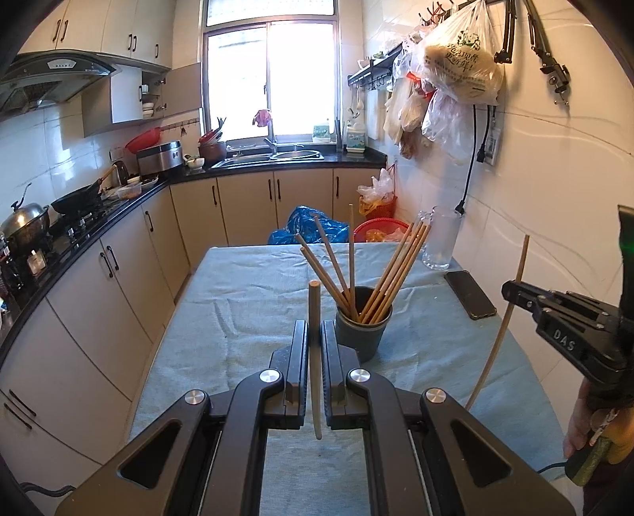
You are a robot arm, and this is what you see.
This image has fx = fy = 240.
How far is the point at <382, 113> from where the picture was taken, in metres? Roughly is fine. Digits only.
1.3
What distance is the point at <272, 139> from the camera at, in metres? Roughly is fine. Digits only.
1.7
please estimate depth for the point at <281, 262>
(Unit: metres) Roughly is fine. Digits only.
0.6
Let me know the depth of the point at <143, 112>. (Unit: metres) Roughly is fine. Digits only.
1.2
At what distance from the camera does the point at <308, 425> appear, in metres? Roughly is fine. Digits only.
0.3
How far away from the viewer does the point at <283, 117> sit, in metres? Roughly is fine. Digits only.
1.7
